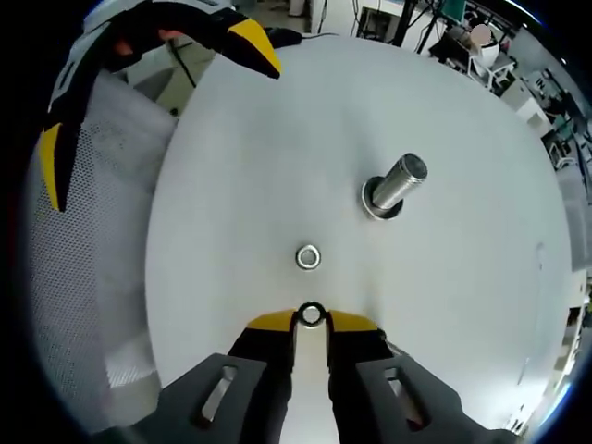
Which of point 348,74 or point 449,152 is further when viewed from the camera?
point 348,74

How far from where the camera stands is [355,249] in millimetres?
150

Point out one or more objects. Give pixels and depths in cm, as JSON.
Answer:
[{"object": "white table", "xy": [232, 185], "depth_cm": 16.2}, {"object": "small washer", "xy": [312, 312], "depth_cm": 12.4}, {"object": "upright bolt", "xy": [399, 183], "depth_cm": 10.7}]

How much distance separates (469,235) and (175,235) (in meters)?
0.293

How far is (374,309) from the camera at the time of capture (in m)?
0.138

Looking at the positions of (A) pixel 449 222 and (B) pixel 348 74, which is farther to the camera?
(B) pixel 348 74

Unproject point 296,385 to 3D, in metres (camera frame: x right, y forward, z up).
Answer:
(-0.006, 0.121, -0.130)

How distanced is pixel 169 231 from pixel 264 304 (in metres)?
0.109

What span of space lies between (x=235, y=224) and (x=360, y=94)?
20.7cm

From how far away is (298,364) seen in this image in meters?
0.126

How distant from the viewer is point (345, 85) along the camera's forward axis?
0.199 metres

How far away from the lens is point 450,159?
177mm

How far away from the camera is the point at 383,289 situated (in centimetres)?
14.2

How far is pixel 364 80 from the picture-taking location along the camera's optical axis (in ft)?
0.673

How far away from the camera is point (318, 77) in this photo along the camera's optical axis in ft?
0.666

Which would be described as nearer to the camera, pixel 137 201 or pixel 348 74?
pixel 137 201

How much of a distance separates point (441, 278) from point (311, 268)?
0.401 feet

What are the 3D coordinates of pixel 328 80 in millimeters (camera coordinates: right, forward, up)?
(32, 202, 189)
